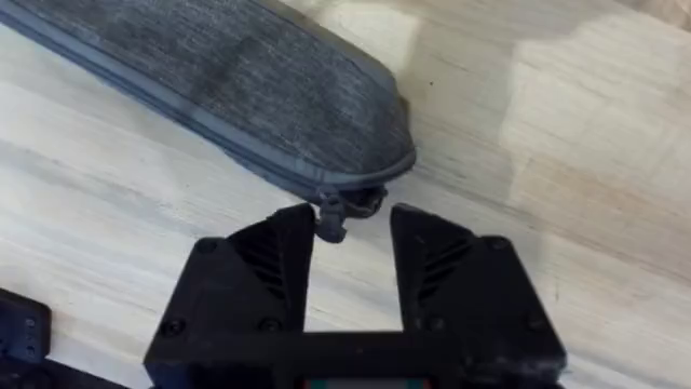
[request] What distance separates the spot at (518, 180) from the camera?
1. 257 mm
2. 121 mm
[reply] 1
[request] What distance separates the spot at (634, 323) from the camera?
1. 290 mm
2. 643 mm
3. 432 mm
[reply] 1
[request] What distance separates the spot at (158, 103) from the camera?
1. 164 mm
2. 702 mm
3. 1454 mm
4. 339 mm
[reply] 1
